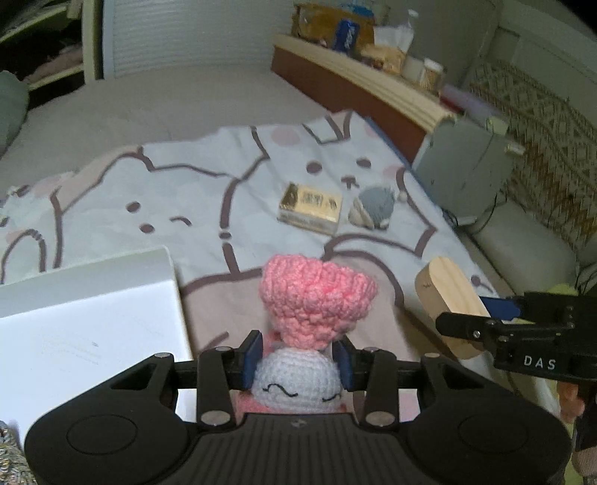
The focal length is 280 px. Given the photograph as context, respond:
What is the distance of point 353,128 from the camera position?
1.459 feet

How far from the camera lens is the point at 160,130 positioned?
0.441m

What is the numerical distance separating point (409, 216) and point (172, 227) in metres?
0.313

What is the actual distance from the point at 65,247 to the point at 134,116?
393mm

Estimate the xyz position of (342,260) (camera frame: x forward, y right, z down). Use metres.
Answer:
(0.317, 0.050, -0.014)

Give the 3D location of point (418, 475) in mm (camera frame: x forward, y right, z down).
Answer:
(40, 23, 40)

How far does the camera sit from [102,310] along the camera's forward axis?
0.225 m

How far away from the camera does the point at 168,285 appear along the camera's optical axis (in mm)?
259

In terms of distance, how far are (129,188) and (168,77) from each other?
60.4 centimetres

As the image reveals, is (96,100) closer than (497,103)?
Yes

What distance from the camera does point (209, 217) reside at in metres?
0.321

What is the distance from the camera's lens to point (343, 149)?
0.432 m

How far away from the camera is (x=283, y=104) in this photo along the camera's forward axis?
1.887 ft

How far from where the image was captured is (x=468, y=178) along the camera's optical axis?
1.605 ft

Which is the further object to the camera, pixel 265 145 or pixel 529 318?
pixel 265 145

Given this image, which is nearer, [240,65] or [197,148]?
[197,148]

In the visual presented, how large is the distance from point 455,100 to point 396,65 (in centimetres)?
22.7

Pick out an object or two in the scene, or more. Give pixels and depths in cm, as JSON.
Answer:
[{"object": "grey crochet toy", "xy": [373, 207], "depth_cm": 33.0}, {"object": "white box", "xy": [89, 317], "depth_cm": 21.7}, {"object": "small gold box", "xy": [310, 207], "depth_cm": 32.2}]
